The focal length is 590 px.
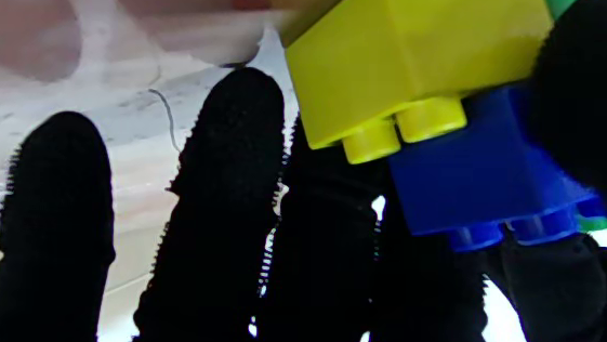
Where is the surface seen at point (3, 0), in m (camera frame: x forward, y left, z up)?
(0.064, 0.034, 0.019)

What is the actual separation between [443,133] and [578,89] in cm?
2.6

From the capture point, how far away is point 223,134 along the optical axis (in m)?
0.105

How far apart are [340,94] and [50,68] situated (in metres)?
0.045

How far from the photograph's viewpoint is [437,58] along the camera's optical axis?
0.277 feet

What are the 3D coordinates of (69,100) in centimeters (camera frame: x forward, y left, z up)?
(10.3, 4.2, 1.3)

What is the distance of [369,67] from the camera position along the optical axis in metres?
0.087

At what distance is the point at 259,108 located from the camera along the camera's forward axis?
10.6 cm

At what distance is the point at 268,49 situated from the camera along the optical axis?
0.348 ft

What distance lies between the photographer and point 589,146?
0.225ft

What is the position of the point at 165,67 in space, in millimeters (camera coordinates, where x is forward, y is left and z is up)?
(100, 24, 18)

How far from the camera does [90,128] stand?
0.363 feet

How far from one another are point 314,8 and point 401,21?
0.014 metres

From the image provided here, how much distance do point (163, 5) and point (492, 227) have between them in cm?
6.1

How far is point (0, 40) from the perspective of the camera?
0.240 feet

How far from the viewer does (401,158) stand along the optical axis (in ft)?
0.331

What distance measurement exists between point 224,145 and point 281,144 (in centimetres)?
1.1
